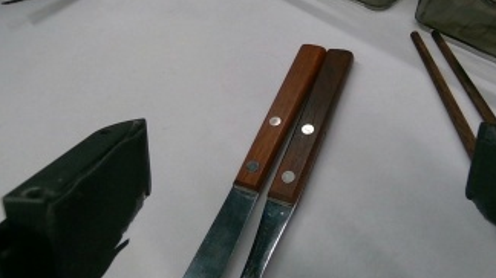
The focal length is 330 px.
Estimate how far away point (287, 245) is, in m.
0.136
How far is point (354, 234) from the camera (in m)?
0.135
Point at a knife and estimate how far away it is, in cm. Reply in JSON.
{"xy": [207, 266], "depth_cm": 12.9}
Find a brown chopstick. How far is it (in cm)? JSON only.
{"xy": [466, 136], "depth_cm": 15.4}
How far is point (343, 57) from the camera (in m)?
0.188
